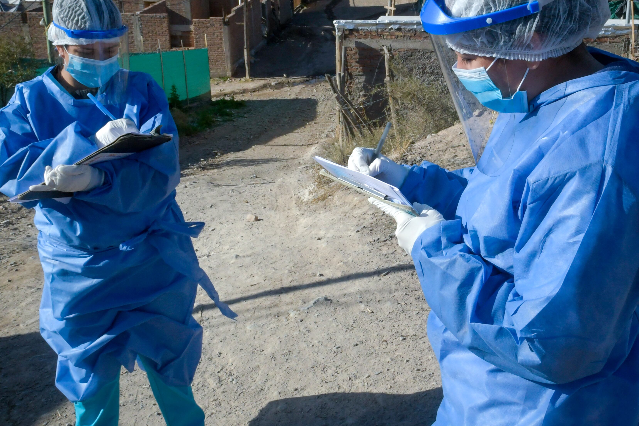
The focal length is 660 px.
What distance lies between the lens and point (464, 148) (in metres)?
6.48

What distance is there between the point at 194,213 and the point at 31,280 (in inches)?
82.1

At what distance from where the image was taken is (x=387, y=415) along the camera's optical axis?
3203 millimetres

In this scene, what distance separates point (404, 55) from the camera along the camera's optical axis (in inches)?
391

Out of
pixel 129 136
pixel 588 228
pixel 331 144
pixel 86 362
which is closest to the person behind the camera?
pixel 588 228

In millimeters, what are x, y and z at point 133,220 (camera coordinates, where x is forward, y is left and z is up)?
(2635, 722, -26)

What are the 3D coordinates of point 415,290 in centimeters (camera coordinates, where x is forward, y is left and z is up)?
(430, -63, -50)

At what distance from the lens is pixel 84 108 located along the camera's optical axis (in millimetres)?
2704

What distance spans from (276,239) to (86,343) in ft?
10.7

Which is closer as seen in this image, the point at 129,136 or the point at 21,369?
the point at 129,136

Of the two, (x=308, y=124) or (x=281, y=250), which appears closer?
(x=281, y=250)

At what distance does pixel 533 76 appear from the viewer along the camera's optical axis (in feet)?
4.51

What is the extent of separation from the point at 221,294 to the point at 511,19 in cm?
393

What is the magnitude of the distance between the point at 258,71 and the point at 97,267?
2044 centimetres

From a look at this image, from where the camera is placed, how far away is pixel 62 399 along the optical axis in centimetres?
363

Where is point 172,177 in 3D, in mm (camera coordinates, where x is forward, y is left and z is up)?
(2655, 575, 143)

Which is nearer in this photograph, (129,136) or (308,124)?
(129,136)

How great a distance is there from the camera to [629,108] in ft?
3.97

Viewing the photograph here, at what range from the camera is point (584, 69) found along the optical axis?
139 cm

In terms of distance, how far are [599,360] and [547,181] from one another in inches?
14.6

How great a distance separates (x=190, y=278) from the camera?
284 cm

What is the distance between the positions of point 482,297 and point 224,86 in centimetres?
1971

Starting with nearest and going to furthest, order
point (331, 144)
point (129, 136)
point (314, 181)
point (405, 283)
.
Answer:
1. point (129, 136)
2. point (405, 283)
3. point (314, 181)
4. point (331, 144)
